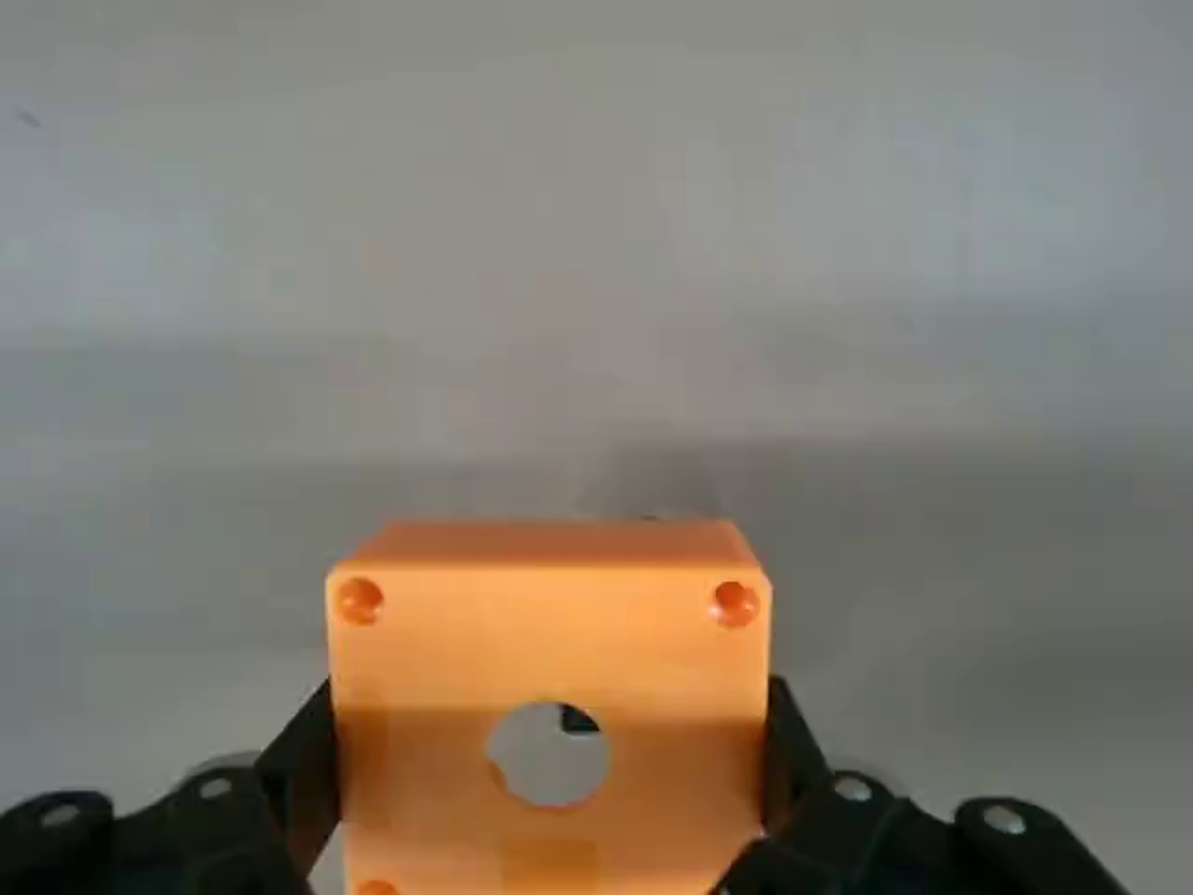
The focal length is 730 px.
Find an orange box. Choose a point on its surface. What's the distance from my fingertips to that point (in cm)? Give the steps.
Where the fingertips would meet: pixel (561, 692), depth ~ 15.6 cm
Orange box: pixel (461, 623), depth ~ 12.3 cm
Forward = object depth - fingertip depth = 12.3 - 15.6 = -3.3 cm
Right of the fingertips ~ -1.5 cm
Down from the fingertips ~ -2.2 cm
Total distance = sqrt(forward**2 + right**2 + down**2) = sqrt((-3.3)**2 + (-1.5)**2 + (-2.2)**2) = 4.2 cm
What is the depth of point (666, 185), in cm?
26.8
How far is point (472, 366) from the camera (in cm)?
27.8
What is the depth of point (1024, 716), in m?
0.328
